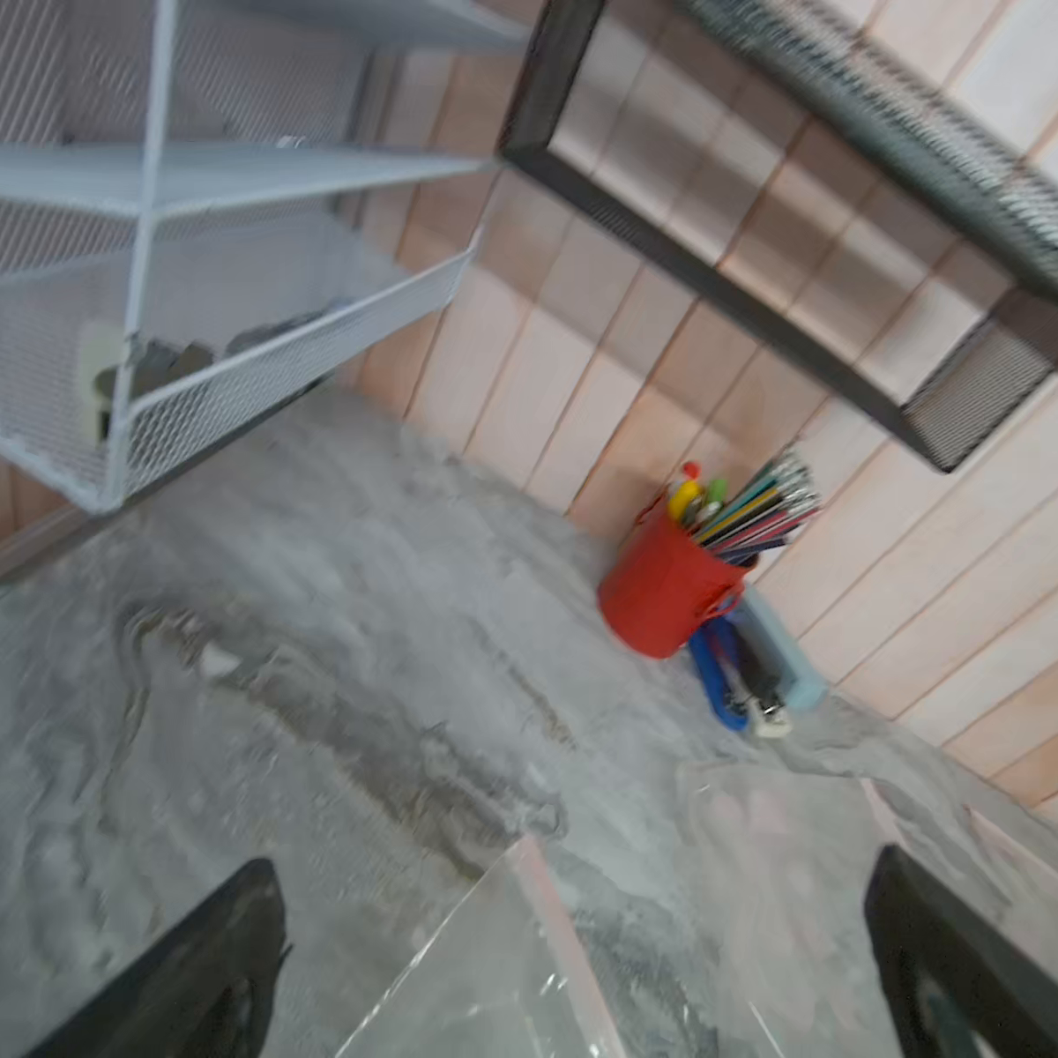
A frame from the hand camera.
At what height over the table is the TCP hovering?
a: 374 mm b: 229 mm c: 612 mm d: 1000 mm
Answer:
b
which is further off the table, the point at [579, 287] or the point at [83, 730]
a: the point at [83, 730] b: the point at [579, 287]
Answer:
b
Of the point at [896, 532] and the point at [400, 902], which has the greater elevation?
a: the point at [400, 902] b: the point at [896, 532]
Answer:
b
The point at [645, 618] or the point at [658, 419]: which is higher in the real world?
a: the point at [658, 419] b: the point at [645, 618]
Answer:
a
